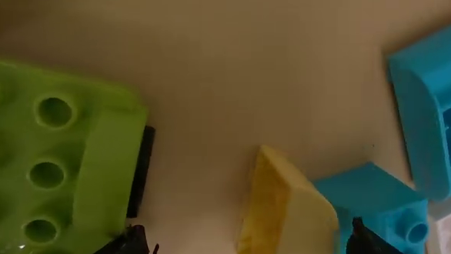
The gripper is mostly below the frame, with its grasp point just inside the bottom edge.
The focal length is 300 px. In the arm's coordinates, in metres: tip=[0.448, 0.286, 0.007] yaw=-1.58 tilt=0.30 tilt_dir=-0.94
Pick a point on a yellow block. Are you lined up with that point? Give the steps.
Yellow block: pixel (295, 243)
Where the gripper would land: (246, 242)
Error right in the image ≈ 0.012 m
Error up in the image ≈ 0.006 m
Image right, in the arm's axes = (cos(yaw), sin(yaw)) = (cos(-1.58), sin(-1.58)) = (-0.009, -1.000)
Image up, in the arm's axes = (-sin(yaw), cos(yaw)) = (1.000, -0.009)
Move = error right * image right + error up * image up = 0.012 * (-0.009, -1.000) + 0.006 * (1.000, -0.009) = (0.006, -0.012) m
Target = tip + move = (0.448, 0.286) + (0.006, -0.012) = (0.454, 0.274) m
Distance to move = sqrt(0.006^2 + (-0.012)^2) = 0.013 m
Lined up (within 0.02 m)? 0.013 < 0.02, so yes
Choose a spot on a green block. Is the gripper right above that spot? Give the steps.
Green block: pixel (108, 171)
Where the gripper would land: (246, 242)
Error right in the image ≈ -0.036 m
Error up in the image ≈ 0.029 m
Image right, in the arm's axes = (cos(yaw), sin(yaw)) = (cos(-1.58), sin(-1.58)) = (-0.009, -1.000)
Image up, in the arm's axes = (-sin(yaw), cos(yaw)) = (1.000, -0.009)
Move = error right * image right + error up * image up = -0.036 * (-0.009, -1.000) + 0.029 * (1.000, -0.009) = (0.029, 0.036) m
Target = tip + move = (0.448, 0.286) + (0.029, 0.036) = (0.477, 0.322) m
Distance to move = sqrt(0.029^2 + 0.036^2) = 0.046 m
Lined up (within 0.02 m)? 0.046 >= 0.02, so no
